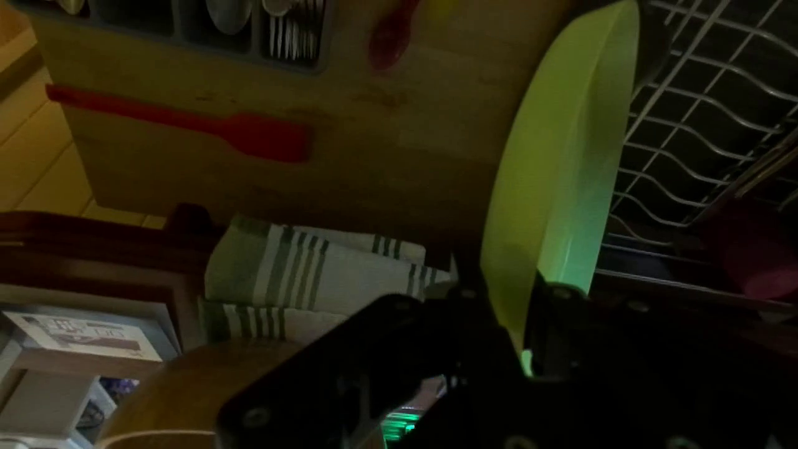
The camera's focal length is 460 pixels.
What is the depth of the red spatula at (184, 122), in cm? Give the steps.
True size ≈ 26.8 cm
Edge pixels: (50, 99), (310, 145)
Size in pixels = √((310 − 50)² + (145 − 99)²) = 264 px
Depth = focal length × true size ÷ size in pixels = 460 × 26.8 ÷ 264 = 46.7 cm
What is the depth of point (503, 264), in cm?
14.4
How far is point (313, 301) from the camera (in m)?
0.444
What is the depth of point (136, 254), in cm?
43.3
